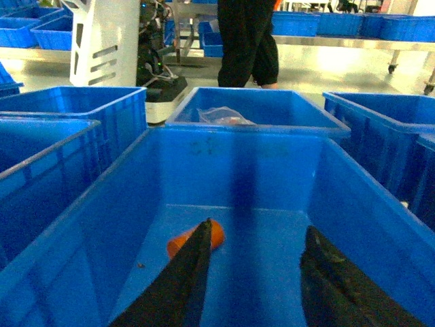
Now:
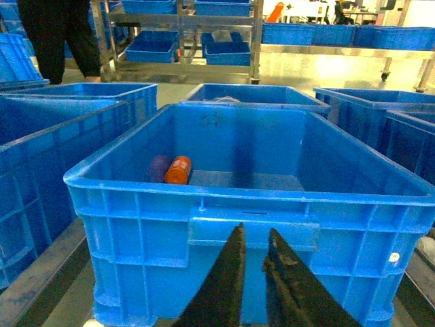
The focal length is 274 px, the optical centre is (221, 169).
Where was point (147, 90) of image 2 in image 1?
[133, 98]
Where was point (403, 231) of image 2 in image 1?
out of view
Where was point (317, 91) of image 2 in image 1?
[327, 97]
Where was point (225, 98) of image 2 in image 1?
[222, 108]
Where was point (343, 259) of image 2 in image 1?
out of view
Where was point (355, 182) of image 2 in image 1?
[402, 275]
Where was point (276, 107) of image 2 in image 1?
[283, 131]
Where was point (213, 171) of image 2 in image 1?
[206, 206]
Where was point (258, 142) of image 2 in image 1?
[261, 172]
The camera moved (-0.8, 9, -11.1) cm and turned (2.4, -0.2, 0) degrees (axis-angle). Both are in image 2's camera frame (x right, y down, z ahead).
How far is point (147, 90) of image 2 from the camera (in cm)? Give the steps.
In image 1: (133, 98)
Lens distortion: small
With the camera's turn undone = (133, 98) rotated by (-2.4, 0.2, 0) degrees = (135, 110)
Disparity in y = 110 − 90 = 20 px
Pixels from centre = 110 − 169 = -59 px
Depth = (focal length × move down − pixels from centre × move ahead) ÷ disparity = (274 × 9 − (-59) × (-11.1)) ÷ 20 = (2466 − 654.9) ÷ 20 = 1811.1 ÷ 20 = 90.6 cm
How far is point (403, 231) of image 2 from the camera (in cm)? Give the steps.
In image 1: out of view, so can't triangulate
Estimated depth ≈ 22.2 cm
